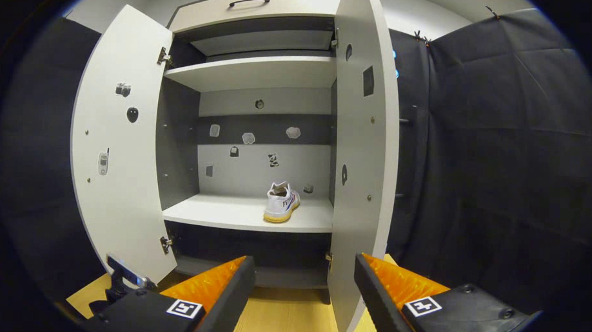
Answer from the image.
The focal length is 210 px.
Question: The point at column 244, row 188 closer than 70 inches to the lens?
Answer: Yes

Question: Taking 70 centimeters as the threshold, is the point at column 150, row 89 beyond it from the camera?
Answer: No

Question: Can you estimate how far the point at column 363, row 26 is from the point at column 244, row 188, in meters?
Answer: Approximately 0.687 meters

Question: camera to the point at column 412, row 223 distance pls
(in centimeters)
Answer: Approximately 103.8 centimeters

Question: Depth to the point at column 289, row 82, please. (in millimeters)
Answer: Approximately 626 millimeters

